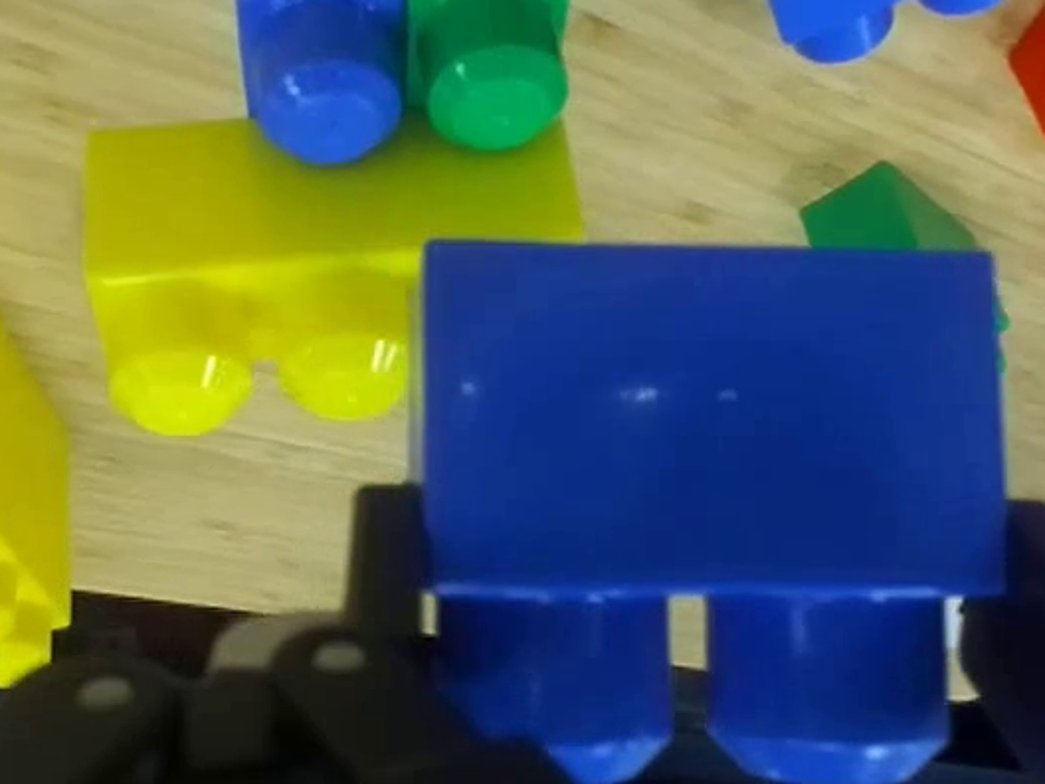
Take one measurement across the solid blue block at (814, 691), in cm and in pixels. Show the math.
Actual size ≈ 2.5 cm
Endpoints: (709, 691), (945, 691)
Apparent size = 945 − 709 = 236 px
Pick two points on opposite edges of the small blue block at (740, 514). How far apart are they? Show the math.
Actual size ≈ 6.2 cm
Endpoints: (423, 512), (1003, 517)
Apparent size = √((1003 − 423)² + (517 − 512)²) = 580 px
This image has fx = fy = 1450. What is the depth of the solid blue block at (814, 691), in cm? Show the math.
Distance = focal length × actual size / apparent size = 1450 × 2.5 / 236 = 15.4 cm
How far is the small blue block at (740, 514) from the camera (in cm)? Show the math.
Distance = focal length × actual size / apparent size = 1450 × 6.2 / 580 = 15.5 cm
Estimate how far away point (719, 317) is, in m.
0.153
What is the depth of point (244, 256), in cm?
27.2
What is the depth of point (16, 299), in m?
0.444
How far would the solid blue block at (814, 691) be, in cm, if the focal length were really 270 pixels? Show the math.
Distance = focal length × actual size / apparent size = 270 × 2.5 / 236 = 2.9 cm
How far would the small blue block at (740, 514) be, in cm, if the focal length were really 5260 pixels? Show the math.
Distance = focal length × actual size / apparent size = 5260 × 6.2 / 580 = 56.2 cm
